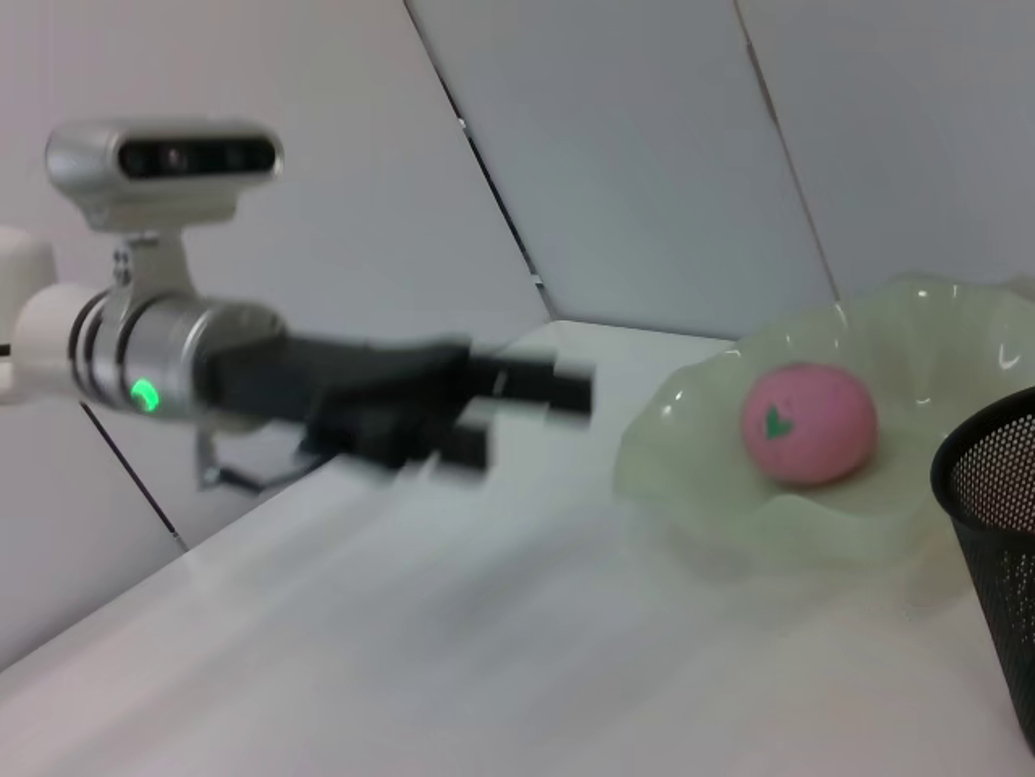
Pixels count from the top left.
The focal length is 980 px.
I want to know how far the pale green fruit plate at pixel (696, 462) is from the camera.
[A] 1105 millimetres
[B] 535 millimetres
B

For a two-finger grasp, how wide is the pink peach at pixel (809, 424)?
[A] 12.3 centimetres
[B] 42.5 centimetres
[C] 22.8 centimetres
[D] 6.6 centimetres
D

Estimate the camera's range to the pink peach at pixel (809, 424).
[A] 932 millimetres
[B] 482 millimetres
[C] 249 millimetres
B

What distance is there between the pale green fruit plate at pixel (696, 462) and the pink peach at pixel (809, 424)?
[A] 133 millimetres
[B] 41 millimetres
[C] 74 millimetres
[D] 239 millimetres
C

